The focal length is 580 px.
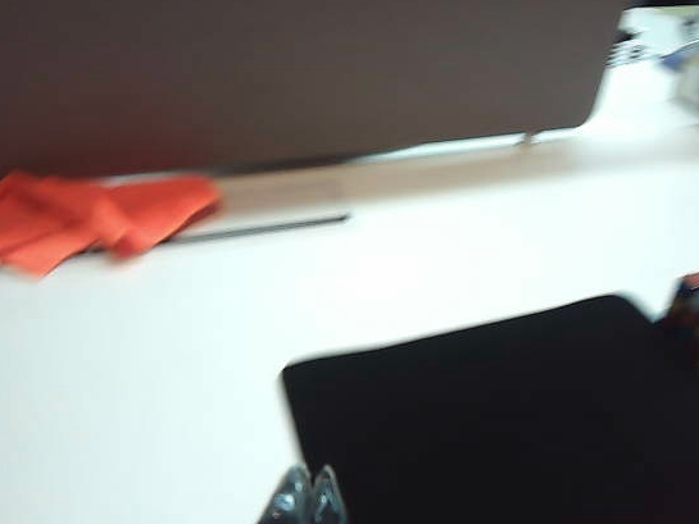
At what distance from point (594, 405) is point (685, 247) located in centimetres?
29.6

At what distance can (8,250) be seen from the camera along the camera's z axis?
0.61 meters

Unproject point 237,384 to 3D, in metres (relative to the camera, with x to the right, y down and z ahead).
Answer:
(-0.092, 0.102, 0.484)

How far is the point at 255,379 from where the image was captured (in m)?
0.49

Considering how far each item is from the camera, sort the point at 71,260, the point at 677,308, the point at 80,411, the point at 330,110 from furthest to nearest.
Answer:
the point at 330,110 → the point at 71,260 → the point at 677,308 → the point at 80,411

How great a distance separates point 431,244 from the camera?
65.4cm

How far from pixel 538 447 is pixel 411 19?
0.50 m

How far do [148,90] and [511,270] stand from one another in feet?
1.46

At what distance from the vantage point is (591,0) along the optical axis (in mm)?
730

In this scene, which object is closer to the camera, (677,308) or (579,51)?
(677,308)

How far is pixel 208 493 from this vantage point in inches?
16.05

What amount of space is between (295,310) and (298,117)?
0.28 m

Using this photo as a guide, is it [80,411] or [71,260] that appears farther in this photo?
[71,260]

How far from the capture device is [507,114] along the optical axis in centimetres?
80.6

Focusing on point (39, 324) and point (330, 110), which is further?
point (330, 110)

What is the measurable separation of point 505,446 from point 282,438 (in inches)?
6.64

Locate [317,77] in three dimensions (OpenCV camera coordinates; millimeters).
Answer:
(-38, -221, 698)

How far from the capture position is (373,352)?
0.51m

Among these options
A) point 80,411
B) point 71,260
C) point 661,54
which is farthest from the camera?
point 661,54

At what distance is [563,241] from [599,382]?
0.22 m

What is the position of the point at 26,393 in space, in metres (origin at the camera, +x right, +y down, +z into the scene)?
(-0.257, 0.105, 0.474)

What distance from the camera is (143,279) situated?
1.942 feet

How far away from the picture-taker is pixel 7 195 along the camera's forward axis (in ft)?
2.18
